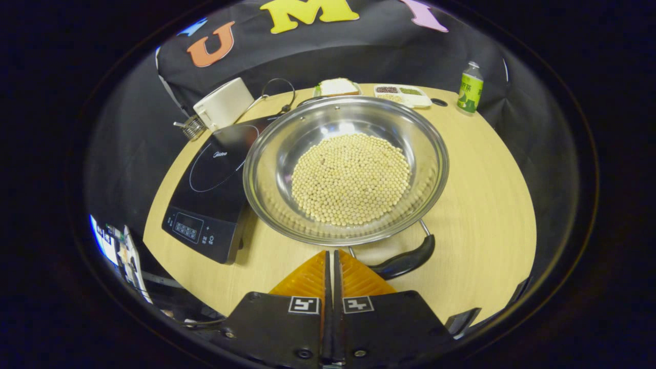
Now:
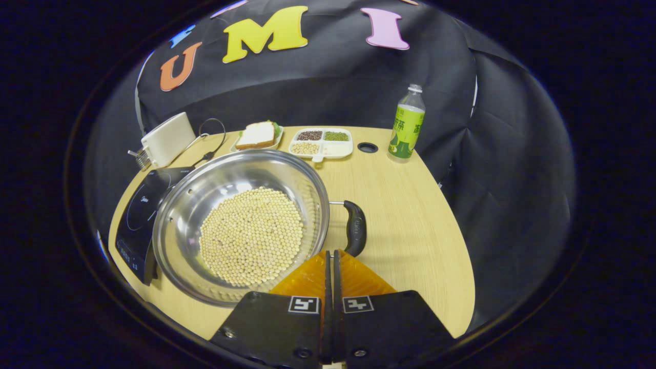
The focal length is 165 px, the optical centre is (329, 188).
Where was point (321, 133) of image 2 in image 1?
[395, 88]
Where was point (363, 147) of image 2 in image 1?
[435, 102]
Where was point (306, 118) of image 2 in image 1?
[372, 79]
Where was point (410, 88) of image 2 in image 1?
[470, 63]
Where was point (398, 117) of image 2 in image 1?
[465, 82]
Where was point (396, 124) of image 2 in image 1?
[464, 87]
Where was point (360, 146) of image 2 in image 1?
[433, 101]
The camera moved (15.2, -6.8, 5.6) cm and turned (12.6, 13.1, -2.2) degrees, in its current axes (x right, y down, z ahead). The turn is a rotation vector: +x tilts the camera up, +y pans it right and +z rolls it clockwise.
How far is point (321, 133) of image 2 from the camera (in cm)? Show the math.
Same point in image 1: (395, 88)
Lens distortion: too large to triangulate
Depth by eye ≈ 46.7 cm
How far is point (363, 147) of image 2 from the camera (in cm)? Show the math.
Same point in image 1: (435, 102)
Lens distortion: too large to triangulate
Depth by eye ≈ 42.6 cm
